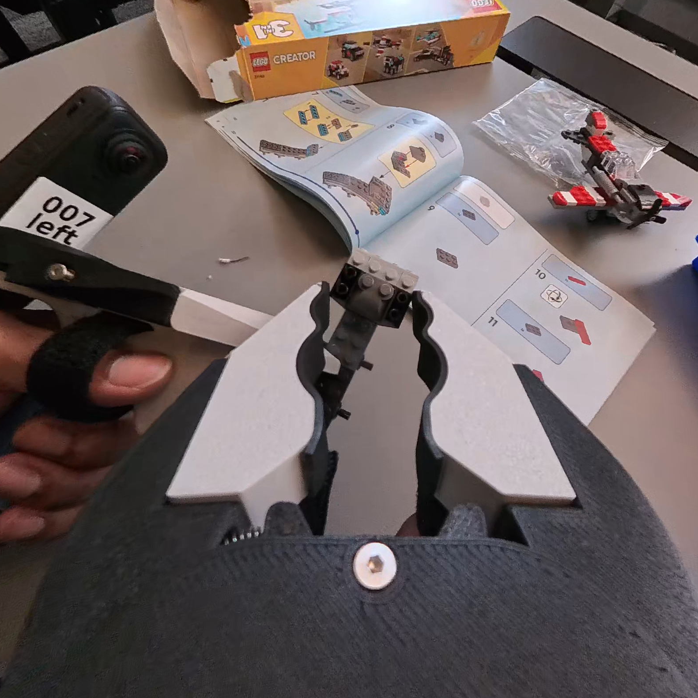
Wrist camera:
- front-most of the open instruction booklet at pixel 411,210, point 395,83: The open instruction booklet at pixel 411,210.
- sensor-to-plastic bag at pixel 544,127 distance: 31.4 cm.
- which nearer point 389,472 or point 178,256: Point 389,472.
- the yellow set box at pixel 351,8 range from camera: 30.1 cm.
